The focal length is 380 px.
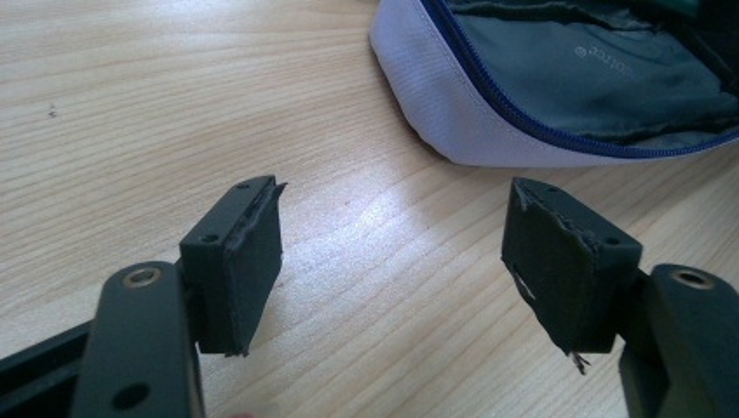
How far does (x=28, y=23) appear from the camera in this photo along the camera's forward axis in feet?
0.493

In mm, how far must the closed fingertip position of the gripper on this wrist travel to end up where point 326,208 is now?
40

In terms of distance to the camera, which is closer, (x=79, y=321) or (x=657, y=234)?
(x=79, y=321)

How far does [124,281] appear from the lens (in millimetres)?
69

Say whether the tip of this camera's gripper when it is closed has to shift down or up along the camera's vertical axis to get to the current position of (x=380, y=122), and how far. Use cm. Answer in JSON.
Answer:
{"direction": "up", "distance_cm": 3.3}

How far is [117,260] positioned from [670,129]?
254 millimetres

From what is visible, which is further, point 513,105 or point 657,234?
point 657,234

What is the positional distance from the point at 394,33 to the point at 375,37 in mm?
17

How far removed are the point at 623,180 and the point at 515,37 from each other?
0.307ft

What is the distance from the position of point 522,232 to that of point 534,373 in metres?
0.065

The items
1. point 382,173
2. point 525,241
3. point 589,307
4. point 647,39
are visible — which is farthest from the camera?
point 647,39

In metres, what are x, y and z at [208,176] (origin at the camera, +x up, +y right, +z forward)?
(0.012, -0.059, 0.137)

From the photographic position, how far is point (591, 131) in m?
0.181

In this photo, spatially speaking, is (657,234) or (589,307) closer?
(589,307)

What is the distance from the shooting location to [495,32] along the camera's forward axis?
0.661 ft

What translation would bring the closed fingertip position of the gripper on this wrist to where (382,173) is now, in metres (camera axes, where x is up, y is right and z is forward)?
(0.010, 0.001, 0.047)

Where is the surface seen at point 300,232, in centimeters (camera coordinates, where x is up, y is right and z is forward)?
(-0.8, -2.5, 13.5)

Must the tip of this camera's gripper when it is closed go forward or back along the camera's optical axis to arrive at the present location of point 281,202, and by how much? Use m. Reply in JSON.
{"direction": "forward", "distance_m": 0.031}

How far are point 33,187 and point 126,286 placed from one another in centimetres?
8.8

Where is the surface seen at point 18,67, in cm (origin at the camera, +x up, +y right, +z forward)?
(5.3, -13.1, 14.1)

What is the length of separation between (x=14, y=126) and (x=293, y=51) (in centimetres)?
10.8

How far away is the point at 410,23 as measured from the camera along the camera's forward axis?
15.3 cm

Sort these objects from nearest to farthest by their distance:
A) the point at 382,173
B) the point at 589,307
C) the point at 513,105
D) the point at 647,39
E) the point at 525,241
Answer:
1. the point at 589,307
2. the point at 525,241
3. the point at 513,105
4. the point at 382,173
5. the point at 647,39

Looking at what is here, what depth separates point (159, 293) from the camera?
6.6cm

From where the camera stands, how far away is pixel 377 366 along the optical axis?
120 mm

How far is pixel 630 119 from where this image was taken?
7.62 inches

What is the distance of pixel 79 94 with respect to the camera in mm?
141
